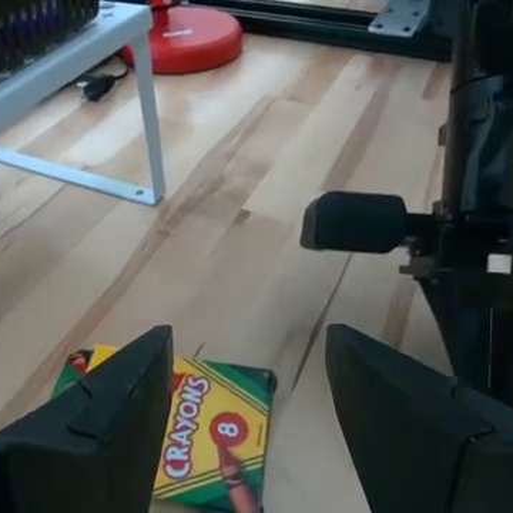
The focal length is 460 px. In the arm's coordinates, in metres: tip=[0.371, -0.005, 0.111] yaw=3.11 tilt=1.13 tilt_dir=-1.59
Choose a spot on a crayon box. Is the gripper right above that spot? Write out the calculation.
Crayon box: at (207, 438)
Where the gripper would land: (243, 505)
Error right in the image ~ -0.016 m
Error up in the image ~ 0.029 m
Image right, in the arm's axes = (cos(yaw), sin(yaw)) = (cos(3.11), sin(3.11)) = (-1.000, 0.032)
Image up, in the arm's axes = (-sin(yaw), cos(yaw)) = (-0.032, -1.000)
Move = error right * image right + error up * image up = -0.016 * (-1.000, 0.032) + 0.029 * (-0.032, -1.000) = (0.015, -0.030) m
New position = tip + move = (0.371, -0.005) + (0.015, -0.030) = (0.386, -0.035) m
Length of the move = sqrt(0.015**2 + (-0.030)**2) = 0.034 m
Lined up (within 0.02 m)? 0.034 >= 0.02, so no
